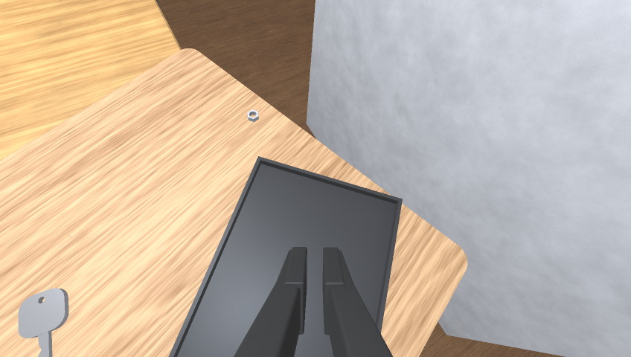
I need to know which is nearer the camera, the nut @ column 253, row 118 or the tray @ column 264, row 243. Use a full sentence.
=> Of the nut @ column 253, row 118 and the tray @ column 264, row 243, nearest the camera position is the tray.
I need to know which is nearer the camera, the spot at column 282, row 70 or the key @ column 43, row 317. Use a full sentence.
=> Of the spot at column 282, row 70 and the key @ column 43, row 317, nearest the camera position is the key @ column 43, row 317.
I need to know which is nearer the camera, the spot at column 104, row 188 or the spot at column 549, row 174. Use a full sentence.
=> Of the spot at column 104, row 188 and the spot at column 549, row 174, nearest the camera position is the spot at column 104, row 188.
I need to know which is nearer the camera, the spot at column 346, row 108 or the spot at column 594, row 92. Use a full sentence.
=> Of the spot at column 346, row 108 and the spot at column 594, row 92, nearest the camera position is the spot at column 594, row 92.
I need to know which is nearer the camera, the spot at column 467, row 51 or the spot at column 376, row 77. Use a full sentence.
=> Of the spot at column 467, row 51 and the spot at column 376, row 77, nearest the camera position is the spot at column 467, row 51.
